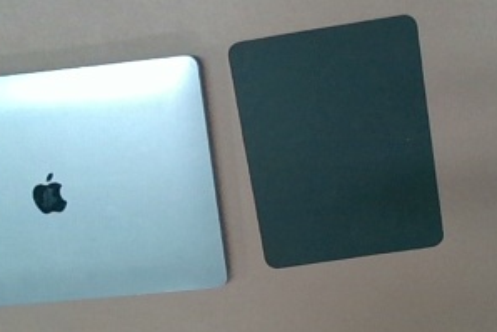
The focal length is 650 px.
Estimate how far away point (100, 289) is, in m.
0.602
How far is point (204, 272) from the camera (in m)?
0.596
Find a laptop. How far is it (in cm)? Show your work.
Pixel: (40, 187)
Endpoints: (32, 74), (58, 301)
Apparent span = sqrt((58 - 32)^2 + (301 - 74)^2) = 228 px
Real span ≈ 21.2 cm
Distance = focal length * real span / apparent span = 650 * 21.2 / 228 = 60.4 cm
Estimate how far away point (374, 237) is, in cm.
58.9
